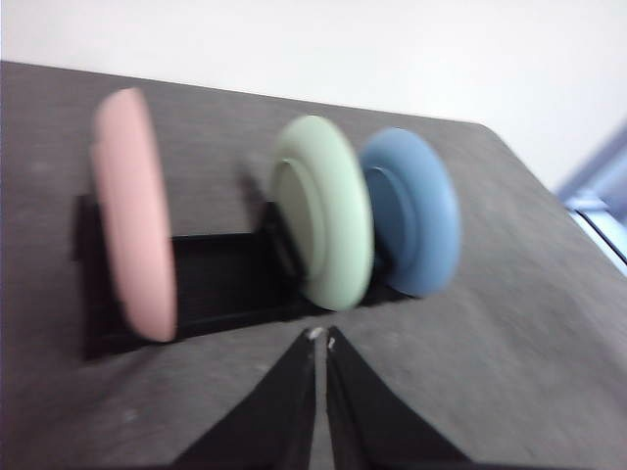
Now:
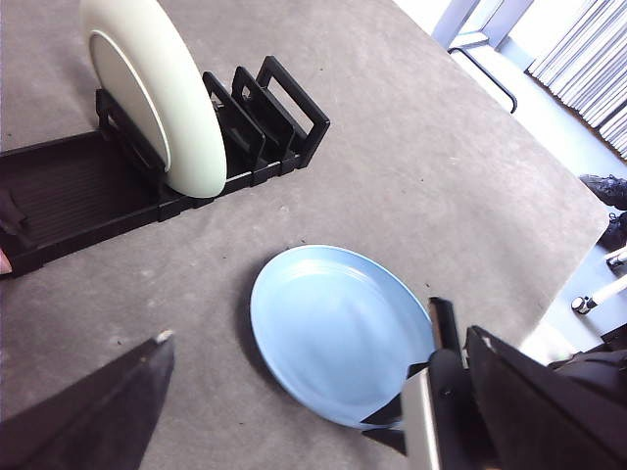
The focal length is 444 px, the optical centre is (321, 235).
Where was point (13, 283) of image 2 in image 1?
[155, 350]
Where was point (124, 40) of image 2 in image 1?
[309, 173]
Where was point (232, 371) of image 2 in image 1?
out of view
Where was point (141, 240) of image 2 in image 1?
[265, 336]
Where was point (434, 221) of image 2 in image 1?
[547, 386]
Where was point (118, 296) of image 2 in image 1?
[235, 384]
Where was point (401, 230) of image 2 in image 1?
[510, 387]
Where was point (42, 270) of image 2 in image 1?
[181, 344]
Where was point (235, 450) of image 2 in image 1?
out of view
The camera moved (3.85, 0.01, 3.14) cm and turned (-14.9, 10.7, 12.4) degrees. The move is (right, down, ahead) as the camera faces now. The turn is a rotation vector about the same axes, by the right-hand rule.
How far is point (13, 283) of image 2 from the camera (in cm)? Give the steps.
Match in image 1: (155, 350)
Lens distortion: small
Without the rotation = (155, 350) rotated by (14.9, -10.7, -12.4) degrees = (81, 280)
Parallax in x = 81 - 13 = 68 px
Pixels from centre = 81 - 321 = -240 px
Depth = (focal length * move right - pixels from centre * move ahead) / parallax = (444 * 3.85 - (-240) * 3.14) / 68 = (1709.4 - (-753.6)) / 68 = 2463 / 68 = 36.2 cm
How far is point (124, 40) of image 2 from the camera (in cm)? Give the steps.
Match in image 1: (309, 173)
Lens distortion: small
Without the rotation = (309, 173) rotated by (14.9, -10.7, -12.4) degrees = (193, 59)
Parallax in x = 193 - 124 = 69 px
Pixels from centre = 193 - 321 = -128 px
Depth = (focal length * move right - pixels from centre * move ahead) / parallax = (444 * 3.85 - (-128) * 3.14) / 69 = (1709.4 - (-401.92)) / 69 = 2111.32 / 69 = 30.6 cm
